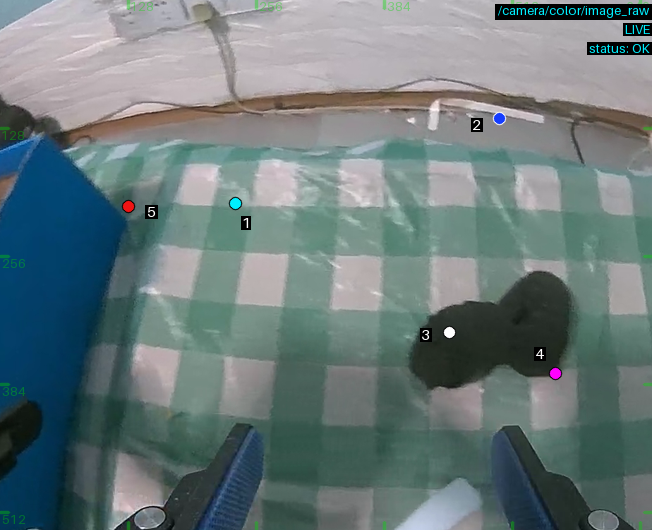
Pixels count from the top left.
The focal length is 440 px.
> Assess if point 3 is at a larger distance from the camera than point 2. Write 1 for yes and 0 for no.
0
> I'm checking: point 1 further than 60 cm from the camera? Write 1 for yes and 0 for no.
0
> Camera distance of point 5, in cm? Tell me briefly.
Estimated at 33.4 cm.
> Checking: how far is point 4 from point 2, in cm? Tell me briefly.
They're about 71.5 cm apart.
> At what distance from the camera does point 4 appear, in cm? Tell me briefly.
The depth is 22.7 cm.
